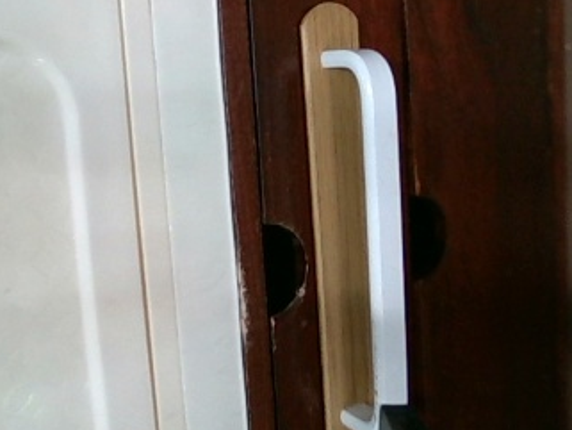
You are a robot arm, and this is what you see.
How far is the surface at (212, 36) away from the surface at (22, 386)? 151 mm
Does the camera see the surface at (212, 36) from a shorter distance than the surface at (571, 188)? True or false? true
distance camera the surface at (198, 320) 286 mm
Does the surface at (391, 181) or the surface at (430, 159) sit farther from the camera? the surface at (430, 159)
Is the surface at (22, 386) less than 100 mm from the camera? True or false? false
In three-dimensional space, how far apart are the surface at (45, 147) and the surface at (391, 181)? 137 mm
